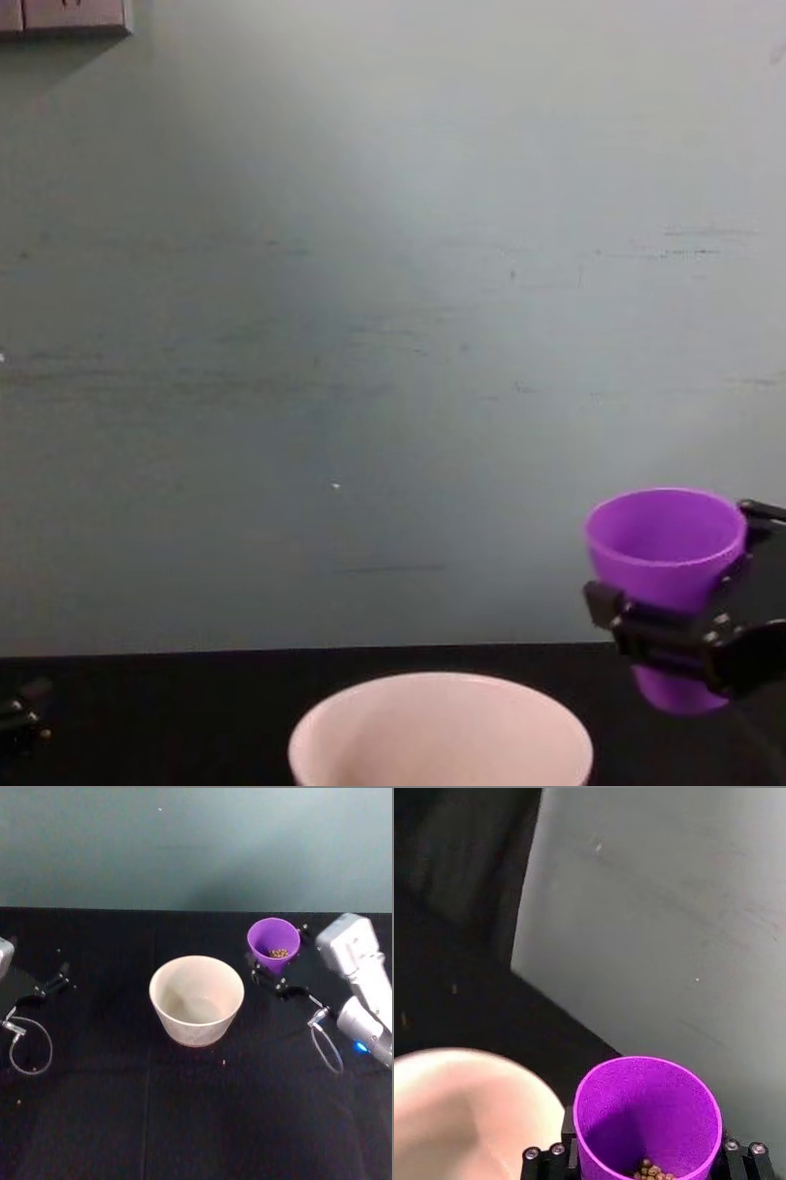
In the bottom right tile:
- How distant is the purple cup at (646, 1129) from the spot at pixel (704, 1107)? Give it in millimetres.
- About 33 millimetres.
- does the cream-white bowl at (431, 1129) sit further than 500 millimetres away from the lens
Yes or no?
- no
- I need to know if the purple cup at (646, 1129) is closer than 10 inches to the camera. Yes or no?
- yes
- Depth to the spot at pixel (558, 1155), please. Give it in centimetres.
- The spot at pixel (558, 1155) sits about 13.8 centimetres away.
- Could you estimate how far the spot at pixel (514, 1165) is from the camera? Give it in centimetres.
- Depth: 29.2 centimetres.
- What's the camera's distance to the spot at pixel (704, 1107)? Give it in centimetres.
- 14.6 centimetres, roughly.
